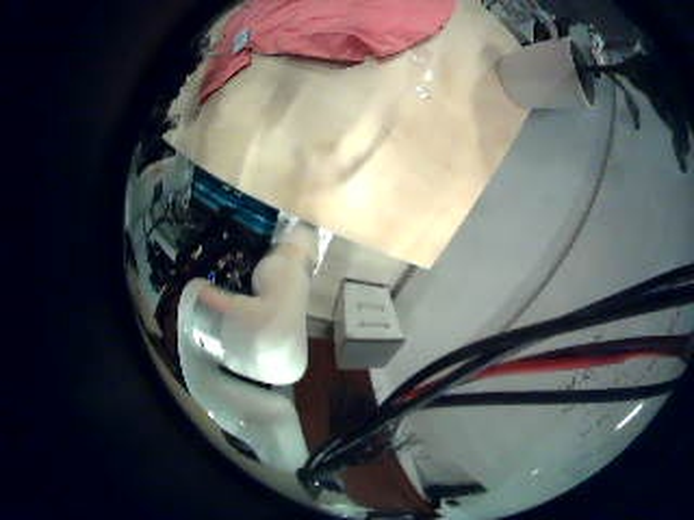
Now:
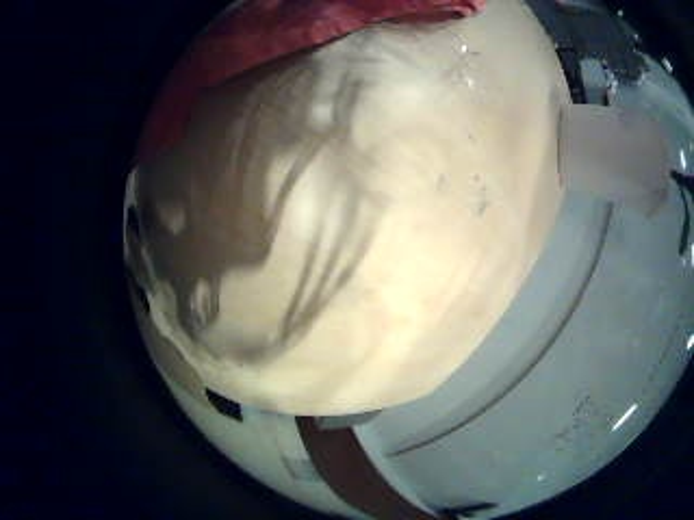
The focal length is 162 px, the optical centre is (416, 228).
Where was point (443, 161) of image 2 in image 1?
[407, 82]
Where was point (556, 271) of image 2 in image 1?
[555, 208]
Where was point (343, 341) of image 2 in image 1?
[371, 141]
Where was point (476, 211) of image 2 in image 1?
[425, 99]
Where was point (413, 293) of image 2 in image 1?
[400, 126]
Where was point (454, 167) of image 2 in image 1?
[412, 84]
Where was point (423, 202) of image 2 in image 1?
[401, 93]
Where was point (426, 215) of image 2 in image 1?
[402, 97]
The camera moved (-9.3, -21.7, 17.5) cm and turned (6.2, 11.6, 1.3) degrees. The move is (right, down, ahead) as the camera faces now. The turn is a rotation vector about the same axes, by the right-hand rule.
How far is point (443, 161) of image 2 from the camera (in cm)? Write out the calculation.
Same point in image 1: (407, 82)
Lens distortion: too large to triangulate
Depth ≈ 9.3 cm
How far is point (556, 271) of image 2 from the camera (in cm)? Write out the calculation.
Same point in image 1: (555, 208)
Lens distortion: too large to triangulate
Depth ≈ 54.0 cm
